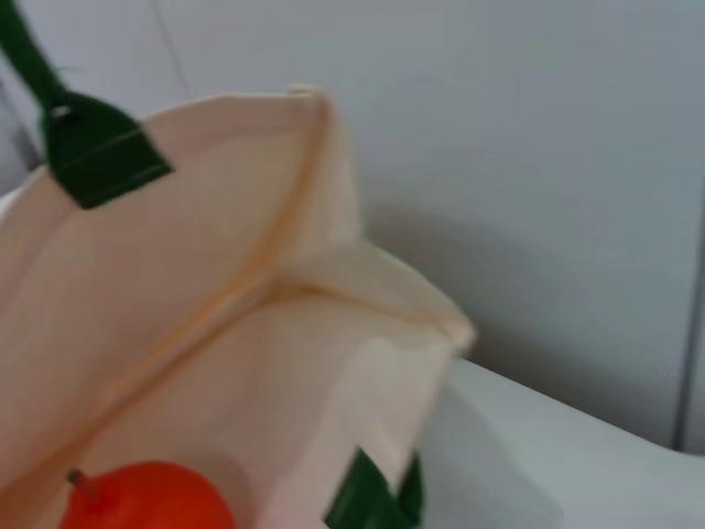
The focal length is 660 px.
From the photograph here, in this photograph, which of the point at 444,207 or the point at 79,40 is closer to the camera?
the point at 444,207

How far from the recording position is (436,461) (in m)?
0.363

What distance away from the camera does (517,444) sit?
1.187ft

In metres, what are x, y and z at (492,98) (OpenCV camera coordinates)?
(0.064, -0.081, 0.324)

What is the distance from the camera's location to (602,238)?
1.075ft

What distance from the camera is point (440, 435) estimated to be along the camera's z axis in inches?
14.82

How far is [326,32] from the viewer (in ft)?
1.246

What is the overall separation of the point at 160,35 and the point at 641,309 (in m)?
0.380

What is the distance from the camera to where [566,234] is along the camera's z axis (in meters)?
0.341

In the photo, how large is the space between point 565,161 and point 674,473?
0.534ft

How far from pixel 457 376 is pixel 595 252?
120 millimetres

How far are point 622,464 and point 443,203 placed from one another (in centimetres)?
16.9

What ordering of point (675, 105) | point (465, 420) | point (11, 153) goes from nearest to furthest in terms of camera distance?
point (675, 105)
point (465, 420)
point (11, 153)

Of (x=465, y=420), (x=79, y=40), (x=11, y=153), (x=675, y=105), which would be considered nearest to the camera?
(x=675, y=105)

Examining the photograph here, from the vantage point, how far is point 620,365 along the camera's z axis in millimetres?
369

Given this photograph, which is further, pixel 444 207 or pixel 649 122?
pixel 444 207

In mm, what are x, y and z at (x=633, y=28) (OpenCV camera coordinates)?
(105, -92, 259)

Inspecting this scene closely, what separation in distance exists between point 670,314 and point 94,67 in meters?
0.508

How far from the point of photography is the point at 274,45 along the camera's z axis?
417 mm

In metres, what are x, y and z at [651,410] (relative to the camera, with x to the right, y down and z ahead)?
(0.161, 0.080, 0.373)

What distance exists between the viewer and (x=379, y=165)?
413 mm

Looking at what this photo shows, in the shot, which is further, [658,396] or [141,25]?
[141,25]
